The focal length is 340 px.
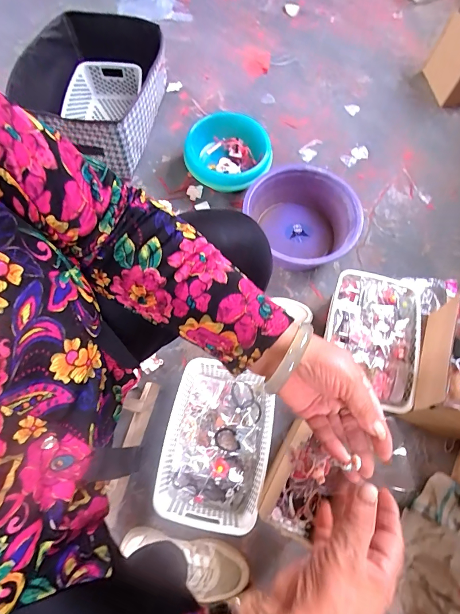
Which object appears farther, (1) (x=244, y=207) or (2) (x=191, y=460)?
(1) (x=244, y=207)

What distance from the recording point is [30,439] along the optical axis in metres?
0.228

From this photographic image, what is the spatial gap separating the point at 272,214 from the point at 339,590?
0.868 m

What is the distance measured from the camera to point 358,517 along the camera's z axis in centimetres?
24.6

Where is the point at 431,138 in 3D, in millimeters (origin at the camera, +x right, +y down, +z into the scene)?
(601, -502, 1010)

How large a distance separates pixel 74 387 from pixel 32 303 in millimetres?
72

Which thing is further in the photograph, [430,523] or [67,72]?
[67,72]

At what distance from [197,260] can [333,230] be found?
72.3 centimetres

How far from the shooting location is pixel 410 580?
65.1 cm

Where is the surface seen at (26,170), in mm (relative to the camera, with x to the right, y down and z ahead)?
(-141, -94, 234)

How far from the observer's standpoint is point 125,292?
333 millimetres

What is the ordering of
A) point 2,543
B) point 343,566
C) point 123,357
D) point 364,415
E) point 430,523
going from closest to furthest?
point 2,543 < point 343,566 < point 364,415 < point 123,357 < point 430,523

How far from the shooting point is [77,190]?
10.86 inches

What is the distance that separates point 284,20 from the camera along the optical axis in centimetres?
144.5

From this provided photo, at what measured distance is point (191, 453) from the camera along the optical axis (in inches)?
27.12

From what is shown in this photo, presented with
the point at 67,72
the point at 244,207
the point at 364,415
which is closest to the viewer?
the point at 364,415

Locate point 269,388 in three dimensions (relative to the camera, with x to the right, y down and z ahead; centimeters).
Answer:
(3.7, 7.6, 31.4)

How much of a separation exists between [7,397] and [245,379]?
1.859ft

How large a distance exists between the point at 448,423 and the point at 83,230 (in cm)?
72.3

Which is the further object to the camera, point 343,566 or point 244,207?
point 244,207

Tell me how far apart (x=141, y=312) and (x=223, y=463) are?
1.576 feet

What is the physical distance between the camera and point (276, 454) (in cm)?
72.5

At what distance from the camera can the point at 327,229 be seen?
956 mm
